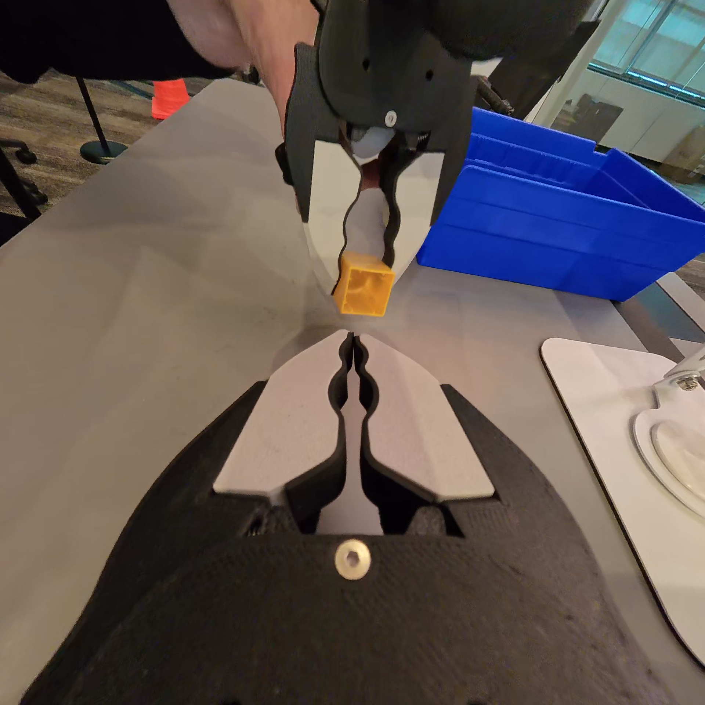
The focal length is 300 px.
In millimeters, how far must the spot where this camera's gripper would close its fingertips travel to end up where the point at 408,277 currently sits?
176

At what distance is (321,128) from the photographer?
0.14 metres

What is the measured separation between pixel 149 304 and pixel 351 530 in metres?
0.20

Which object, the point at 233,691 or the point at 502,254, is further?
the point at 502,254

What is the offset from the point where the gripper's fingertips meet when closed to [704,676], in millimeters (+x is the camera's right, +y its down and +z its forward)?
(173, 167, 1)

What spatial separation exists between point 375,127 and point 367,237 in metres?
0.17

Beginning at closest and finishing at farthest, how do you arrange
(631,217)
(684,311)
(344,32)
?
(344,32) < (631,217) < (684,311)

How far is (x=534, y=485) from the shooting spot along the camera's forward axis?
0.07 metres

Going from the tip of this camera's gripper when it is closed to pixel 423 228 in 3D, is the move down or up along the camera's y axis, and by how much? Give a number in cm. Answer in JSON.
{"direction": "up", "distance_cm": 7.2}

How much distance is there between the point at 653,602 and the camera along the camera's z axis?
0.16 meters

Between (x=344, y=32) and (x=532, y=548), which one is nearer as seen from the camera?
(x=532, y=548)

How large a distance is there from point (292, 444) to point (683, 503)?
0.28m

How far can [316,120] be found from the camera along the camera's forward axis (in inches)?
5.54

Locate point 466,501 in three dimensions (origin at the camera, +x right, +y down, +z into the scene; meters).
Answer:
(0.024, 0.032, 0.064)

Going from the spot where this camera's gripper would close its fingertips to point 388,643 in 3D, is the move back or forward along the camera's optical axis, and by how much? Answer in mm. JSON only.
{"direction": "back", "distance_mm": 104}

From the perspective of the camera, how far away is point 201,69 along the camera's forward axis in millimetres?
219

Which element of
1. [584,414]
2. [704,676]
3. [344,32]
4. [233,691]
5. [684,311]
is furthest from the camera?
[684,311]

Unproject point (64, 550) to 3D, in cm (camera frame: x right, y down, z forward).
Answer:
(-12.2, 8.4, 12.5)

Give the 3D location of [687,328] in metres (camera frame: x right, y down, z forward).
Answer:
(0.400, -0.028, 0.354)

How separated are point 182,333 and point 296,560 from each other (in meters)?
0.19

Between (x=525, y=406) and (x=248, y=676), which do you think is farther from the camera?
(x=525, y=406)

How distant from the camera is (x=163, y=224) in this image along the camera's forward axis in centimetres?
26.5

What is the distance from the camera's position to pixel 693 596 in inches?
6.50

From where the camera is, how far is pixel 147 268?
0.23m

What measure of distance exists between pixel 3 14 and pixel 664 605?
531 millimetres

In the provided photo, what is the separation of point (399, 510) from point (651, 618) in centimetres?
19.9

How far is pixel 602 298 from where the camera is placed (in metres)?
0.35
